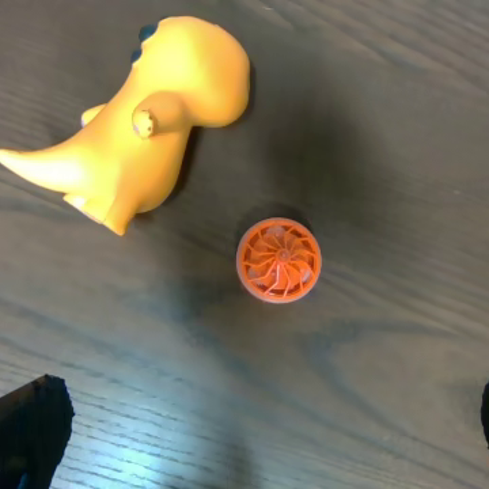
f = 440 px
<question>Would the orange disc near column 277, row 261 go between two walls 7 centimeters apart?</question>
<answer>yes</answer>
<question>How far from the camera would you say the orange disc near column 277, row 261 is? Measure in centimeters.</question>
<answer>26.0 centimeters</answer>
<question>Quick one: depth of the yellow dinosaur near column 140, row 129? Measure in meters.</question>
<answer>0.209 meters</answer>
